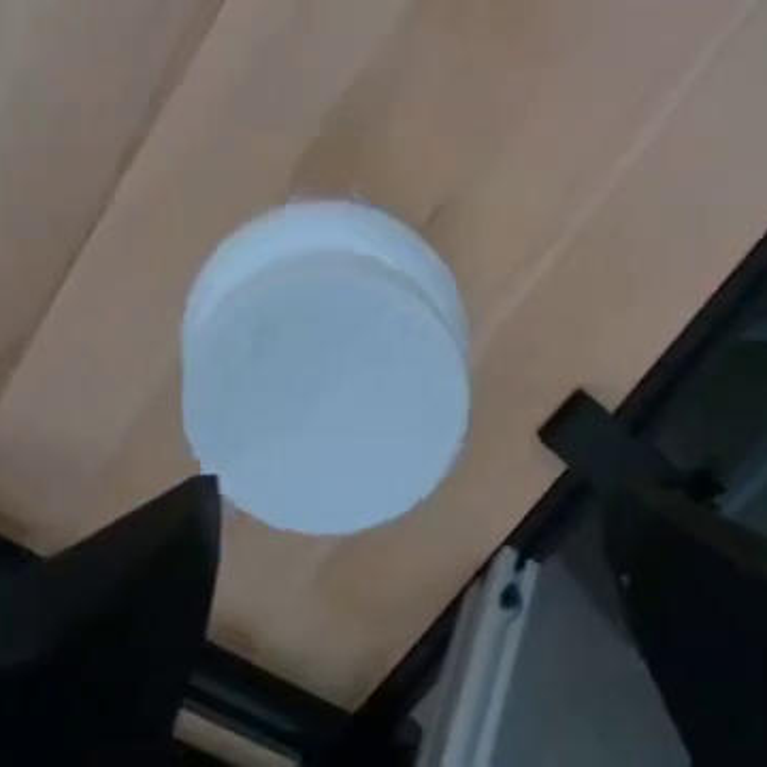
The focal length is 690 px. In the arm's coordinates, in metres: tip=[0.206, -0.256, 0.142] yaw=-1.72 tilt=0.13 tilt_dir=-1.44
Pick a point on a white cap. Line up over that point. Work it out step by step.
White cap: at (327, 318)
Going straight down, the gripper lands at: (394, 448)
Gap right in the picture ≈ -0.012 m
Gap up in the picture ≈ 0.026 m
Picture right, in the arm's axes = (cos(yaw), sin(yaw)) = (cos(-1.72), sin(-1.72)) = (-0.149, -0.989)
Picture up, in the arm's axes = (-sin(yaw), cos(yaw)) = (0.989, -0.149)
Move = gap right × picture right + gap up × picture up = -0.012 × (-0.149, -0.989) + 0.026 × (0.989, -0.149) = (0.028, 0.008) m
Goal = tip + move = (0.206, -0.256) + (0.028, 0.008) = (0.234, -0.248) m
Length of the move = √(0.028² + 0.008²) = 0.029 m
Already lined up (within 0.02 m)? 0.029 ≥ 0.02, so no
